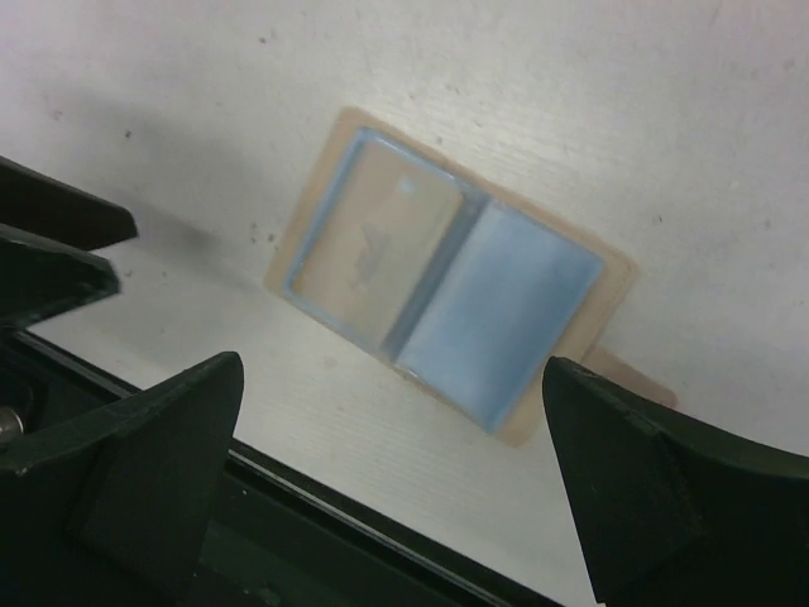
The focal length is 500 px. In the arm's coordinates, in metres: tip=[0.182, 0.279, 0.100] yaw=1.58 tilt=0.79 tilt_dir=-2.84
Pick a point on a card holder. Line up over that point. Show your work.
Card holder: at (449, 297)
Going straight down, the gripper lands at: (453, 318)
Gap right in the picture ≈ -0.002 m
Gap up in the picture ≈ 0.009 m
Picture right, in the arm's axes = (cos(yaw), sin(yaw)) = (cos(1.58), sin(1.58)) = (-0.009, 1.000)
Picture up, in the arm's axes = (-sin(yaw), cos(yaw)) = (-1.000, -0.009)
Move = gap right × picture right + gap up × picture up = -0.002 × (-0.009, 1.000) + 0.009 × (-1.000, -0.009) = (-0.009, -0.002) m
New position = tip + move = (0.182, 0.279) + (-0.009, -0.002) = (0.173, 0.277) m
Length of the move = √((-0.009)² + (-0.002)²) = 0.009 m
Lined up before the move (within 0.02 m)? 0.009 < 0.02, so yes
